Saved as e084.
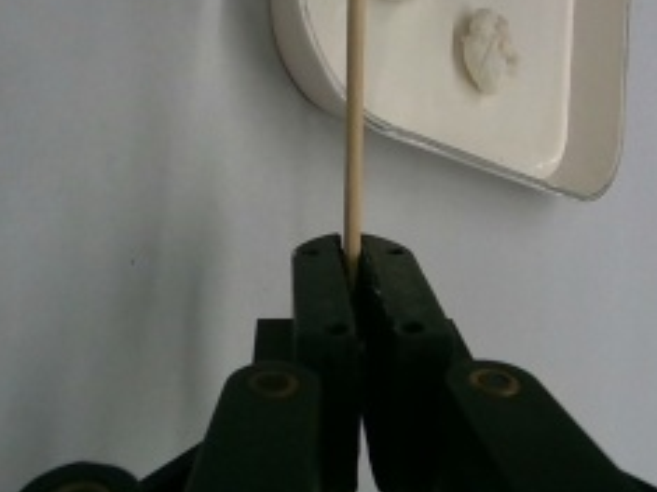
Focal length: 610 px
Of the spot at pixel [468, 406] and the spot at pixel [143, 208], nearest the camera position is the spot at pixel [468, 406].
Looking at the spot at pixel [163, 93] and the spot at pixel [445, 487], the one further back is the spot at pixel [163, 93].
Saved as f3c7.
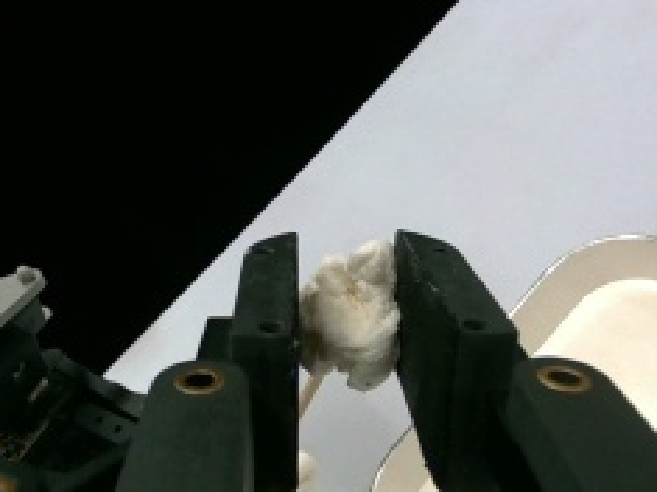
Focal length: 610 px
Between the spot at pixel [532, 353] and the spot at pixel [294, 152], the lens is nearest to the spot at pixel [532, 353].
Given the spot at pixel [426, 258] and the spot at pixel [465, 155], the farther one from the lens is the spot at pixel [465, 155].
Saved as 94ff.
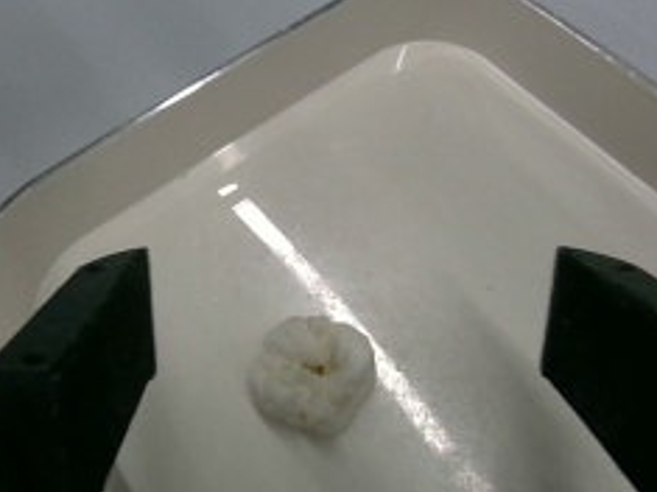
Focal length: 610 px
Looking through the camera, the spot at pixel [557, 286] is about 9.4 centimetres away.
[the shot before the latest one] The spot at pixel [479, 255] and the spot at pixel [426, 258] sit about 22.7 centimetres from each other.
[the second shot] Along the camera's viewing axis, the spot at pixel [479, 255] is 31.4 centimetres out.
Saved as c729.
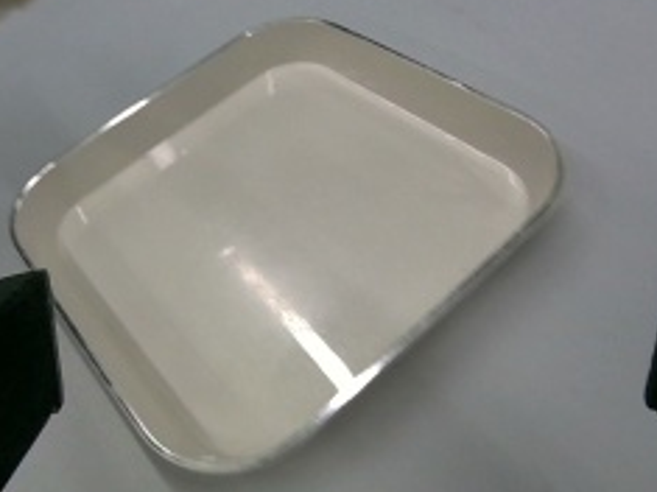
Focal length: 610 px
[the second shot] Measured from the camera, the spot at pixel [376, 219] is 41.1 centimetres away.
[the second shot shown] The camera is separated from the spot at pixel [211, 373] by 7.1 centimetres.
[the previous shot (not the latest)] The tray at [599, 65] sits 14.2 centimetres from the camera.
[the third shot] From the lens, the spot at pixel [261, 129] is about 15.9 centimetres away.
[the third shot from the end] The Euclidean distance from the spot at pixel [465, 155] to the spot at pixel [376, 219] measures 7.1 centimetres.
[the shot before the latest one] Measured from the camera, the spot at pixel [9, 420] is 6.0 centimetres away.
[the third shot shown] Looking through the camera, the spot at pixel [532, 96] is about 15.7 centimetres away.
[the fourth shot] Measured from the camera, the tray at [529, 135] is 19.6 centimetres away.
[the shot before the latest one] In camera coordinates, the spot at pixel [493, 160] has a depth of 14.9 centimetres.
